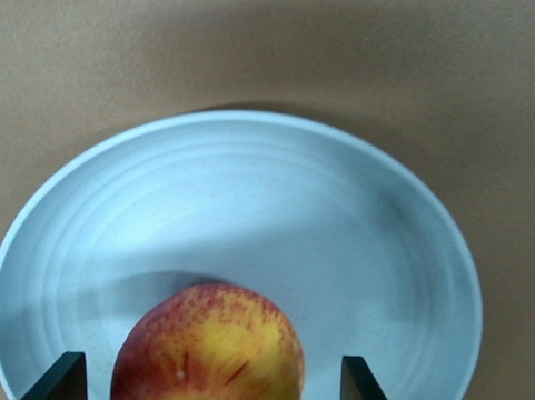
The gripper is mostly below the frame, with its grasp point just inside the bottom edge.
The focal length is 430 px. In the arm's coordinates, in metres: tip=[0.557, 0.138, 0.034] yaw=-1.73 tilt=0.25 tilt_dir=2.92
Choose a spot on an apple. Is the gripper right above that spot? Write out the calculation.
Apple: at (209, 371)
Going straight down, the gripper lands at: (214, 380)
Gap right in the image ≈ 0.001 m
Gap up in the image ≈ 0.021 m
Image right, in the arm's axes = (cos(yaw), sin(yaw)) = (cos(-1.73), sin(-1.73)) = (-0.159, -0.987)
Image up, in the arm's axes = (-sin(yaw), cos(yaw)) = (0.987, -0.159)
Move = gap right × image right + gap up × image up = 0.001 × (-0.159, -0.987) + 0.021 × (0.987, -0.159) = (0.021, -0.004) m
Target = tip + move = (0.557, 0.138) + (0.021, -0.004) = (0.578, 0.134) m
Distance to move = √(0.021² + (-0.004)²) = 0.021 m
Lined up (within 0.02 m)? 0.021 ≥ 0.02, so no
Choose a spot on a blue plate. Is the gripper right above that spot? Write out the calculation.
Blue plate: at (276, 205)
Going straight down, the gripper lands at: (214, 380)
Gap right in the image ≈ 0.025 m
Gap up in the image ≈ 0.060 m
Image right, in the arm's axes = (cos(yaw), sin(yaw)) = (cos(-1.73), sin(-1.73)) = (-0.159, -0.987)
Image up, in the arm's axes = (-sin(yaw), cos(yaw)) = (0.987, -0.159)
Move = gap right × image right + gap up × image up = 0.025 × (-0.159, -0.987) + 0.060 × (0.987, -0.159) = (0.055, -0.034) m
Target = tip + move = (0.557, 0.138) + (0.055, -0.034) = (0.612, 0.104) m
Distance to move = √(0.055² + (-0.034)²) = 0.065 m
Lined up (within 0.02 m)? 0.065 ≥ 0.02, so no
